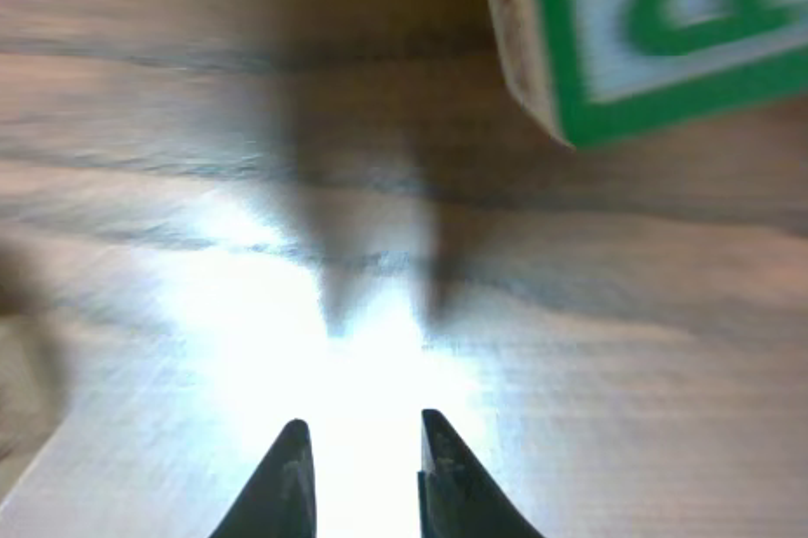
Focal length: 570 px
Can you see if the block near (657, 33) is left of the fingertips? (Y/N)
N
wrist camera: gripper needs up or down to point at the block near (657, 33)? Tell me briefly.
Should be up.
